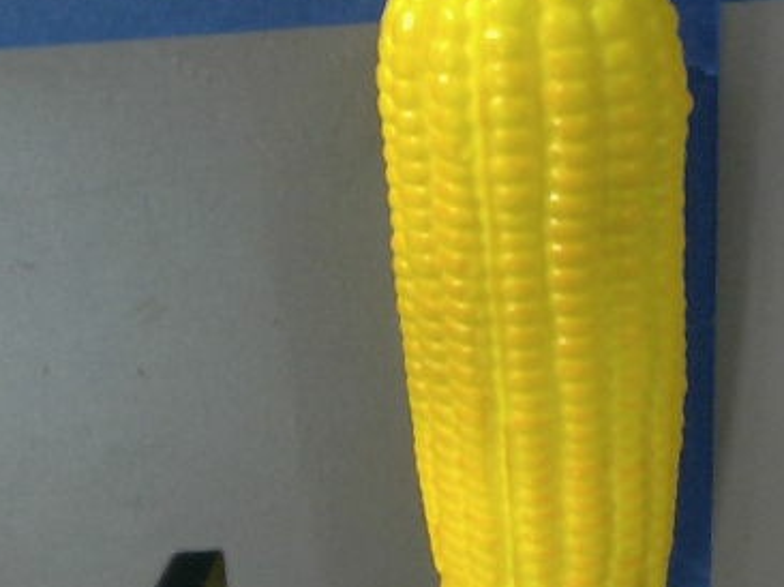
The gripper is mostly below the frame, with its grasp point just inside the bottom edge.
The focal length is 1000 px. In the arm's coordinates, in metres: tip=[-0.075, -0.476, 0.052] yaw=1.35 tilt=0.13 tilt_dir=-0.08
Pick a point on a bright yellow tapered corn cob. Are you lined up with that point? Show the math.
Bright yellow tapered corn cob: at (534, 84)
Spot straight below the gripper: (520, 544)
Error right in the picture ~ 0.002 m
Error up in the picture ~ 0.078 m
Picture right, in the arm's axes = (cos(yaw), sin(yaw)) = (cos(1.35), sin(1.35)) = (0.219, 0.976)
Picture up, in the arm's axes = (-sin(yaw), cos(yaw)) = (-0.976, 0.219)
Move = error right * picture right + error up * picture up = 0.002 * (0.219, 0.976) + 0.078 * (-0.976, 0.219) = (-0.076, 0.019) m
Goal = tip + move = (-0.075, -0.476) + (-0.076, 0.019) = (-0.151, -0.457) m
Distance to move = sqrt((-0.076)**2 + 0.019**2) = 0.078 m
Lined up (within 0.02 m)? 0.078 >= 0.02, so no
